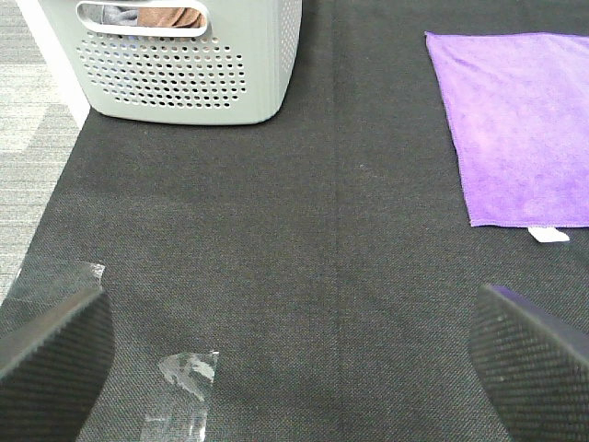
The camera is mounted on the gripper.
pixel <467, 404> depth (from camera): 33.6 centimetres
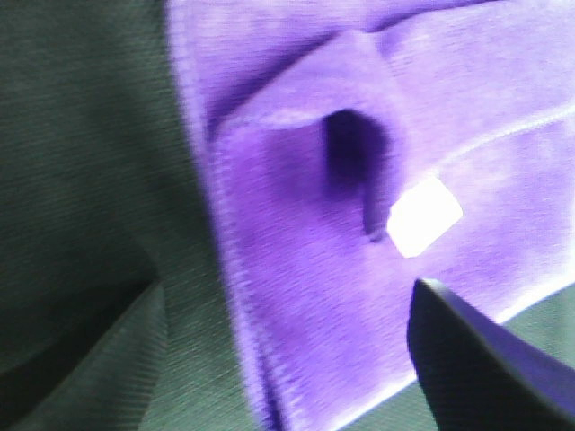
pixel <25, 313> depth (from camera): 10.2 centimetres
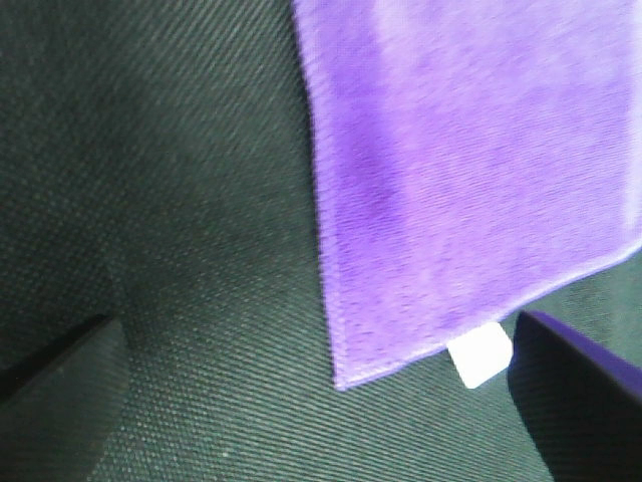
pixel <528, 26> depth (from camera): 18.0 centimetres
